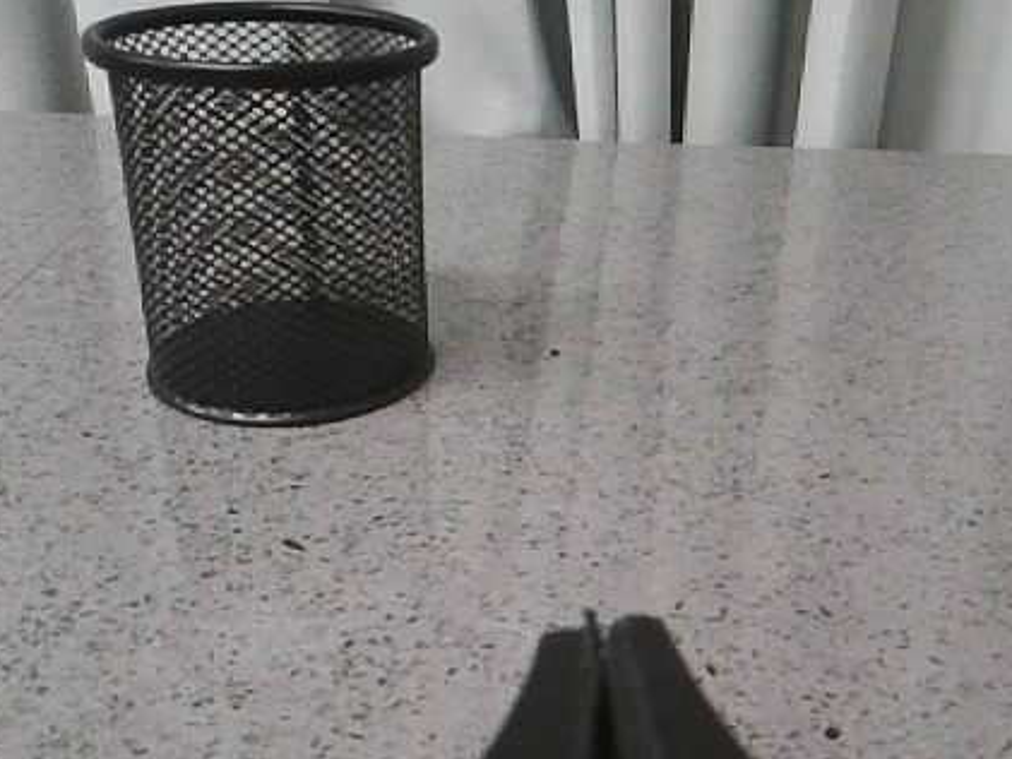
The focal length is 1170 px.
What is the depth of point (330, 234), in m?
0.300
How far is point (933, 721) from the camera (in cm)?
22.4
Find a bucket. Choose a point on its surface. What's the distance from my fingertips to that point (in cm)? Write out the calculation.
Where the fingertips would meet: pixel (614, 712), depth: about 11.7 cm
Bucket: pixel (282, 207), depth: about 29.1 cm
Forward = object depth - fingertip depth = 29.1 - 11.7 = 17.4 cm
Right of the fingertips: about -8.1 cm
Down from the fingertips: about -7.8 cm
Distance = sqrt(forward^2 + right^2 + down^2) = sqrt(17.4^2 + (-8.1)^2 + (-7.8)^2) = 20.7 cm
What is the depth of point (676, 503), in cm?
28.9
